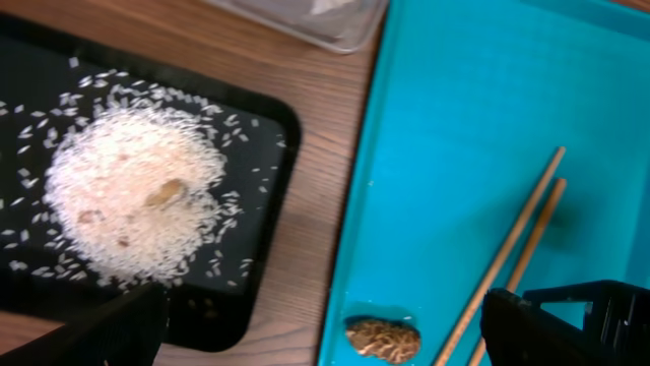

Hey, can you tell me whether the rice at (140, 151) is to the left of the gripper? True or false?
True
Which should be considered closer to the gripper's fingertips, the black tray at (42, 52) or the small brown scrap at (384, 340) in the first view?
The small brown scrap
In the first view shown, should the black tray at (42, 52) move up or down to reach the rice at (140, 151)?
Down
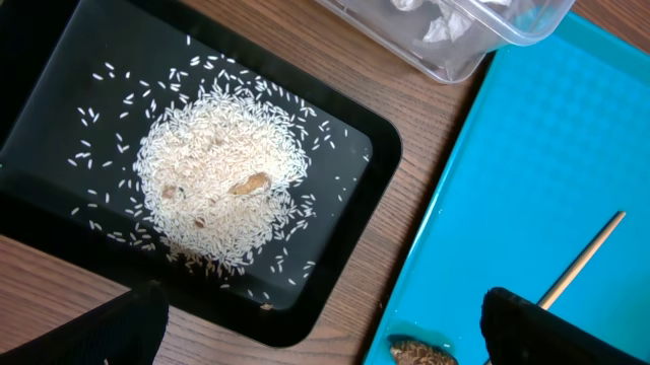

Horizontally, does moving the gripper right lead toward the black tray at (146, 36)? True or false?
False
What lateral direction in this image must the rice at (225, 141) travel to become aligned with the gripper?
Right
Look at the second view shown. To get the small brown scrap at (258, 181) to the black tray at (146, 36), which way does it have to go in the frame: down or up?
Up
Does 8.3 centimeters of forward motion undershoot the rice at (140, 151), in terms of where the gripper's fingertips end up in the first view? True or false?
True
